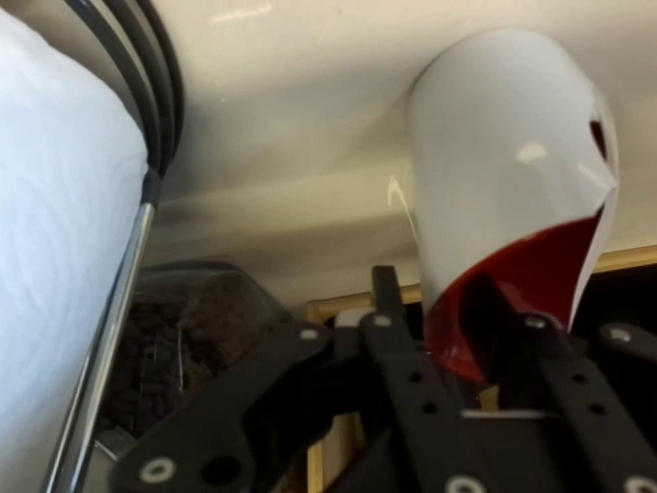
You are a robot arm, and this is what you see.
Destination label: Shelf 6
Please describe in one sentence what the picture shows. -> The picture shows a black gripper near a broken white mug with a red interior, with a roll of paper towels on the left and a clear container and a wood-edged box below.
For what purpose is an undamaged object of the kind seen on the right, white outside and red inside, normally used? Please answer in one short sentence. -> It is normally used for holding drinks such as coffee or tea.
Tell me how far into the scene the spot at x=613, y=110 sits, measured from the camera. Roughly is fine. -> 217 millimeters
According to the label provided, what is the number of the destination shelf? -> Shelf 6
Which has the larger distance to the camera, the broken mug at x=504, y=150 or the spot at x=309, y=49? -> The spot at x=309, y=49
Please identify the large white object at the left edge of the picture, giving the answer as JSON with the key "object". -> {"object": "paper towel roll"}
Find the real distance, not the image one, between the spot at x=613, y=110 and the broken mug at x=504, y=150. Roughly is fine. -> 104 millimeters
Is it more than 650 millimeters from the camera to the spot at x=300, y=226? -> No
